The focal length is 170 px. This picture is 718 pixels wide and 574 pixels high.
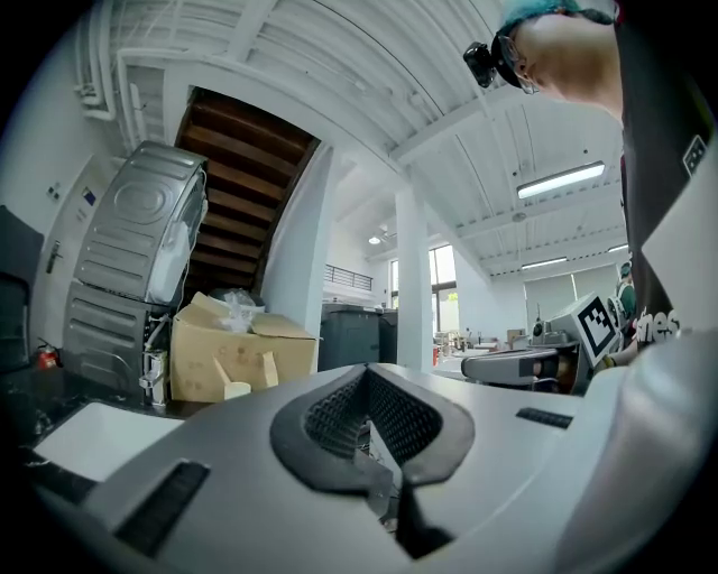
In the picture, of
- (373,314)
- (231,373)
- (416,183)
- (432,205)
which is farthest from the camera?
(432,205)

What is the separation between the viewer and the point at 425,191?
2051mm

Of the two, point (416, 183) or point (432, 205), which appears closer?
point (416, 183)

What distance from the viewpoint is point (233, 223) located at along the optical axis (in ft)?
5.251

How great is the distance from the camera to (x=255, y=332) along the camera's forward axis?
55.0 cm

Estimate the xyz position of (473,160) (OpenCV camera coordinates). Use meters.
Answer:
(1.310, -1.427, 1.491)

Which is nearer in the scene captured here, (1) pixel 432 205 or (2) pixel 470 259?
(1) pixel 432 205

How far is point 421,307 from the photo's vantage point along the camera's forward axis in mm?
1345

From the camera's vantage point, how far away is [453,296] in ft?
17.109

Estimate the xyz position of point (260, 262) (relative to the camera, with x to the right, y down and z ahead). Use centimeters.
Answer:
(-132.7, -27.7, 205.5)

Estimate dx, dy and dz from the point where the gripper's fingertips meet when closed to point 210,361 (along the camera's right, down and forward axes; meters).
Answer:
(-0.511, 0.208, 0.317)

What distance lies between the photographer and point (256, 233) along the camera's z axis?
5.853 feet

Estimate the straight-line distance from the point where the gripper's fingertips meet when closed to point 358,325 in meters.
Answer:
1.221

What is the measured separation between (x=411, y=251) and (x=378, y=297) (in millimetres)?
3220

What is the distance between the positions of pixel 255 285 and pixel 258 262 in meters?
0.356

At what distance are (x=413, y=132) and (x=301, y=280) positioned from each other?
69.19 inches

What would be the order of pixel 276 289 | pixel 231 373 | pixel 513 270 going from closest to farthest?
pixel 231 373
pixel 276 289
pixel 513 270

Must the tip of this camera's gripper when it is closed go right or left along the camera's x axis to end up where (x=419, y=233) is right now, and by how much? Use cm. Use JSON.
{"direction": "right", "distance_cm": 54.7}

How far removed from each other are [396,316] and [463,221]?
2.292m

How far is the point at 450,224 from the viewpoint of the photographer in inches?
101.10

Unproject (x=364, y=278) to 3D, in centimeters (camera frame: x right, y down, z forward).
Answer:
(9.4, -15.0, 493.0)

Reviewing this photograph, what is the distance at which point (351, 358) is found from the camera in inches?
47.53

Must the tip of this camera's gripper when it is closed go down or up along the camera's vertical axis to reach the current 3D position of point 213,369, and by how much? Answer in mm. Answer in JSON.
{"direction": "down", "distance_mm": 237}

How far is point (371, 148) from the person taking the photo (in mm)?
1294

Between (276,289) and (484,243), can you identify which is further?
(484,243)

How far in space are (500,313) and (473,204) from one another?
4.683 metres

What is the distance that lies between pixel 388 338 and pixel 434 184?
6.635 feet
